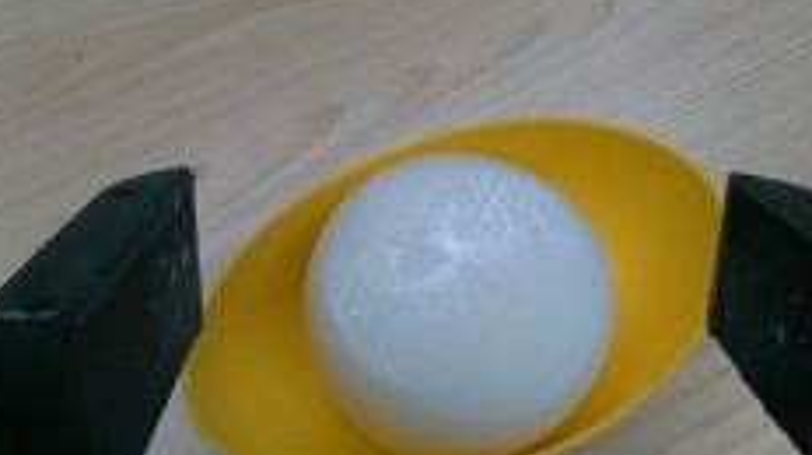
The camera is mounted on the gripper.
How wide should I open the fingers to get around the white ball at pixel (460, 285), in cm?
6.3 cm
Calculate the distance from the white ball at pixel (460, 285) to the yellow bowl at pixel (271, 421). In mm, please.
52 mm
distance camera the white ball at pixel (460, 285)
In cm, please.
15.2 cm
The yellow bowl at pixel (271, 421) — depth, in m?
0.164 m
